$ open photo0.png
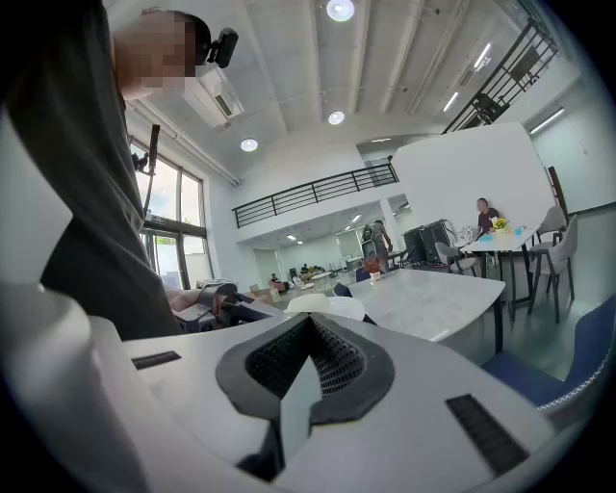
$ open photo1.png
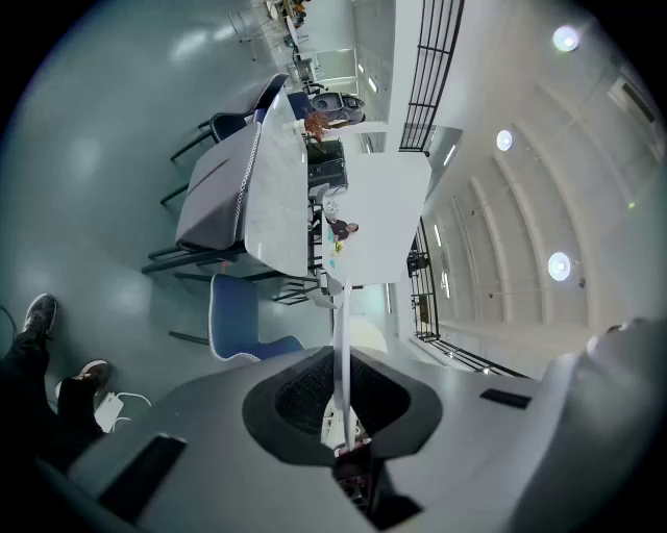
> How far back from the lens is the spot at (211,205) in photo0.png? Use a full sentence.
The distance between the lens and the spot at (211,205) in photo0.png is 12.6 ft.
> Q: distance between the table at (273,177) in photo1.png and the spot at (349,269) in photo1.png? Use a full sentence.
The real-world distance between the table at (273,177) in photo1.png and the spot at (349,269) in photo1.png is approximately 10.1 ft.
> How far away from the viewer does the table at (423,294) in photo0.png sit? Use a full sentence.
The camera is separated from the table at (423,294) in photo0.png by 2.2 ft.
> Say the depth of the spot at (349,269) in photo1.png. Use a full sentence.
Seen from the camera, the spot at (349,269) in photo1.png lies at a depth of 11.8 ft.
